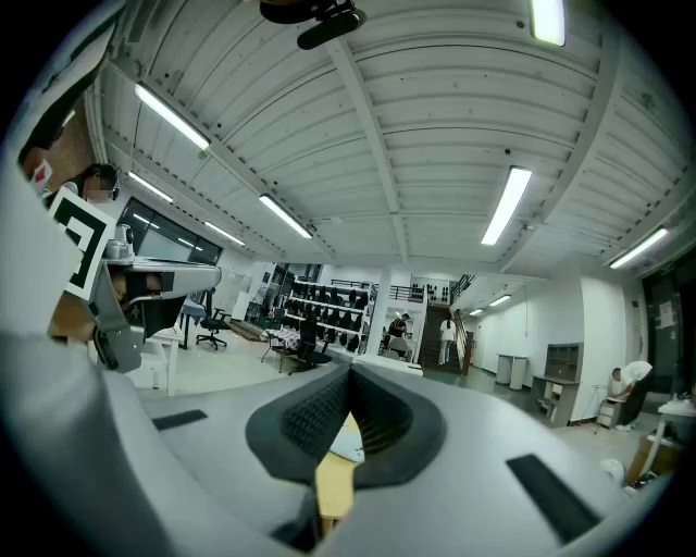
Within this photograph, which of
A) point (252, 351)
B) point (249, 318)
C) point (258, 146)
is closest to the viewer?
point (258, 146)

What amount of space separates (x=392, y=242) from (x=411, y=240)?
41.4 centimetres

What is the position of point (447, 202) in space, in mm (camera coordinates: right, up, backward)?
(1324, 1096, -1936)

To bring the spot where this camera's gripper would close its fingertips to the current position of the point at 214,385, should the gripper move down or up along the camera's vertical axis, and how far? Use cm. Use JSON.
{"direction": "down", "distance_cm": 119.4}

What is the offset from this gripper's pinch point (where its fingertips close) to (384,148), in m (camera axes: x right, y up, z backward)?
(0.353, 1.430, -1.288)

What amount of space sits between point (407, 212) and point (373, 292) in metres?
1.762

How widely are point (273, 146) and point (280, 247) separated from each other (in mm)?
3546

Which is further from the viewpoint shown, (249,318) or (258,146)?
(249,318)

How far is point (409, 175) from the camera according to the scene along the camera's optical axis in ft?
5.677

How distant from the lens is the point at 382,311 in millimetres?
3545

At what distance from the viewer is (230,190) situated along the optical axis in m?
2.527

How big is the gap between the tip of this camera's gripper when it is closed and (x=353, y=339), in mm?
3101

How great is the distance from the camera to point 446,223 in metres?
2.331

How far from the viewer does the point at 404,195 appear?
6.720 ft

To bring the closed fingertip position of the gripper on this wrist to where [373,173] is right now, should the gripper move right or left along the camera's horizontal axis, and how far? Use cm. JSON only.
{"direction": "right", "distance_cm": 29.5}

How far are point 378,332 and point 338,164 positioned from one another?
3118 mm

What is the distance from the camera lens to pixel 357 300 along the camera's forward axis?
10.741ft

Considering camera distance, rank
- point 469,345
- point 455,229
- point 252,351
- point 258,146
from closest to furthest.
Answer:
point 258,146
point 455,229
point 252,351
point 469,345

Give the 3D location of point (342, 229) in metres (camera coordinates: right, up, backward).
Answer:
(-0.175, 1.101, -3.262)

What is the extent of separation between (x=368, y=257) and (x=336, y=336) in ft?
6.739

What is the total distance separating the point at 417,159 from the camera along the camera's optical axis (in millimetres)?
1490

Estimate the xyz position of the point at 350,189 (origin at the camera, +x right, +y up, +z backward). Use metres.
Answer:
(0.002, 1.344, -2.191)

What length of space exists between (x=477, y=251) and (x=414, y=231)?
4.509ft

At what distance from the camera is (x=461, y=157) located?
127.9 cm

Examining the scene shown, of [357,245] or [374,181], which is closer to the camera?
[374,181]

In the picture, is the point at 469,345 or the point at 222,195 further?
the point at 469,345

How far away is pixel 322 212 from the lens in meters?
2.870
